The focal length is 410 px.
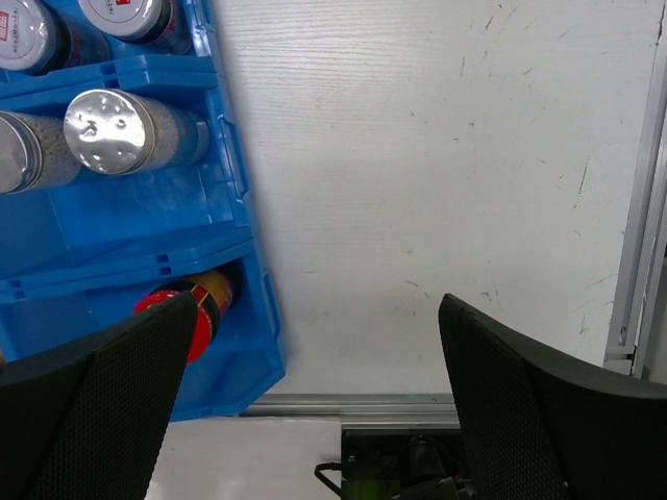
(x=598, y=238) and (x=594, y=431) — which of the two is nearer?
(x=594, y=431)

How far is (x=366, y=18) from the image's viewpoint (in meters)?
0.39

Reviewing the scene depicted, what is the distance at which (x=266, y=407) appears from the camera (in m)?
0.51

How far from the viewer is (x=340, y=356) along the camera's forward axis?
487mm

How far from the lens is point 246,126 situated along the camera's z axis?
1.386ft

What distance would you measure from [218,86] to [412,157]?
0.20m

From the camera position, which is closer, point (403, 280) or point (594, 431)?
point (594, 431)

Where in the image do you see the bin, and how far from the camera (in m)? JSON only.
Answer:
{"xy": [235, 189], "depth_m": 0.385}

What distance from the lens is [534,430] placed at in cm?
7.9

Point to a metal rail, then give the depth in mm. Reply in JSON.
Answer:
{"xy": [345, 405], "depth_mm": 507}

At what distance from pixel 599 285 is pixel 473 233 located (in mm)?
160

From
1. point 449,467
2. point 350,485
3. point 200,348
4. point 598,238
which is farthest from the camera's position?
point 350,485

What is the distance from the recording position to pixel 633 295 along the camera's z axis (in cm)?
47.6

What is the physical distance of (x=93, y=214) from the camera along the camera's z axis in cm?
44.6

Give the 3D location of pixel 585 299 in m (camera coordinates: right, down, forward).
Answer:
(0.287, 0.049, 0.462)

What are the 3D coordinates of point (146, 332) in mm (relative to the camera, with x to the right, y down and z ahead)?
(-51, 21, 110)

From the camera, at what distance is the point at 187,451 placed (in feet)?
1.71

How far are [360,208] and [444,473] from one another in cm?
29.9

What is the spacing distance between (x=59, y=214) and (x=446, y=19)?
453 mm
